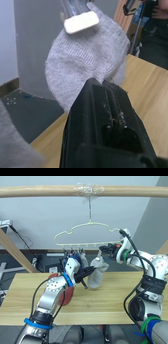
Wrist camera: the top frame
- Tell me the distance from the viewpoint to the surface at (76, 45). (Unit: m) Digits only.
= 0.101
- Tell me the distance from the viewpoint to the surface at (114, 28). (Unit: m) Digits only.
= 0.109
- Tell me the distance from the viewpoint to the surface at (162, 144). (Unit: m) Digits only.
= 0.296
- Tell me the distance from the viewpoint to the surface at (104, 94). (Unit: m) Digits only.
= 0.080
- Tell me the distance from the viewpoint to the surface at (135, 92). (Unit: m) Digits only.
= 0.411
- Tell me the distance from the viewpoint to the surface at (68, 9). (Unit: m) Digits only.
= 0.101
